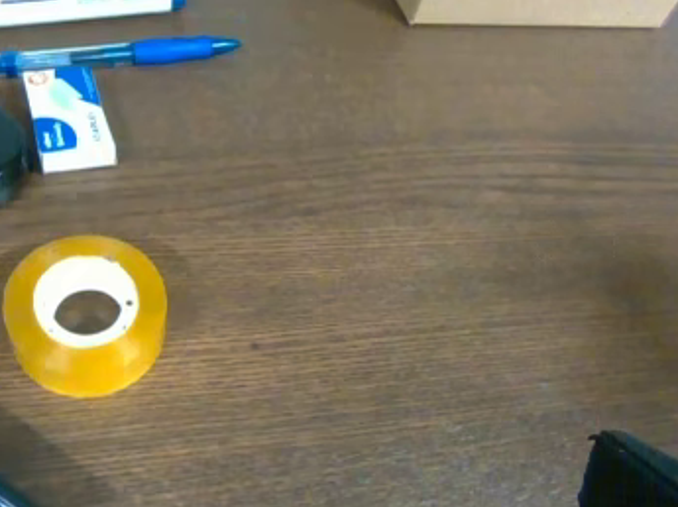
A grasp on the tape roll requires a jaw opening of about 0.05 m.
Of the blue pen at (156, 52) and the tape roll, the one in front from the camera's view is the tape roll.
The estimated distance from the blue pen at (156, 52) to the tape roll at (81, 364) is 0.18 m.
